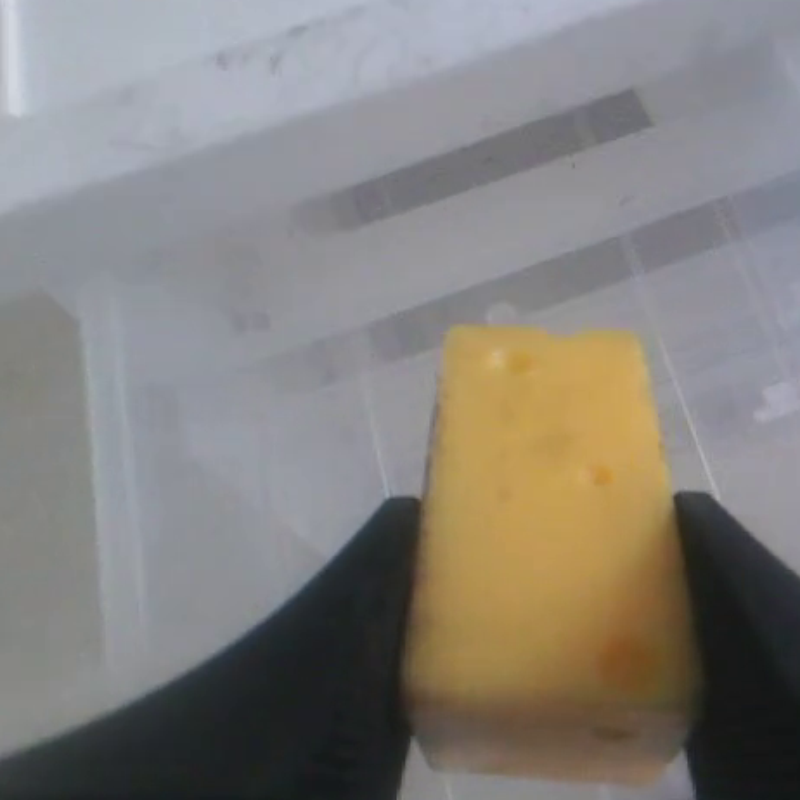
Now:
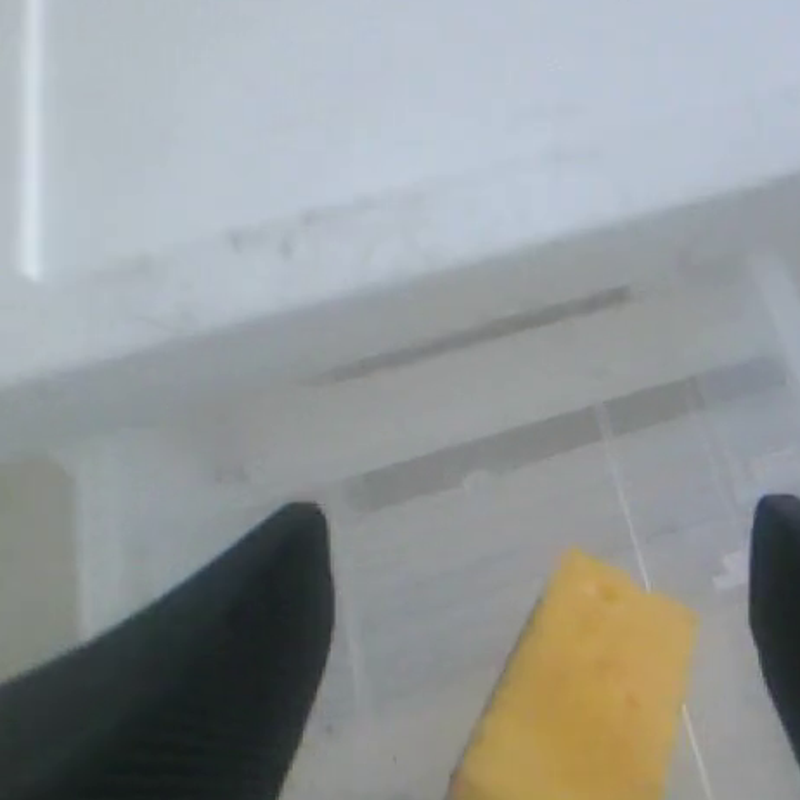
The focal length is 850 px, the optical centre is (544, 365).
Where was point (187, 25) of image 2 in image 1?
out of view
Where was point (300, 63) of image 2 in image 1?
out of view
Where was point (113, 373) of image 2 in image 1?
[108, 205]
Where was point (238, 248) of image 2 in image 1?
[223, 66]
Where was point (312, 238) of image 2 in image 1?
[300, 49]
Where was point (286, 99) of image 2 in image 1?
out of view
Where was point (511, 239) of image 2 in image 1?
[514, 33]
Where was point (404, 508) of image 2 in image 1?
[435, 352]
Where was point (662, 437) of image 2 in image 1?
[695, 265]
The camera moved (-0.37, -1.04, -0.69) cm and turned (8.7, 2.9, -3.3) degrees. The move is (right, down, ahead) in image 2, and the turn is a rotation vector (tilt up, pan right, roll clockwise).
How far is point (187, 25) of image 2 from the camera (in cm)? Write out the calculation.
Match in image 1: out of view, so can't triangulate
Estimated depth ≈ 20.0 cm
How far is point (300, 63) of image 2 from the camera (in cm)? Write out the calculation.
Match in image 1: out of view, so can't triangulate
Estimated depth ≈ 19.1 cm
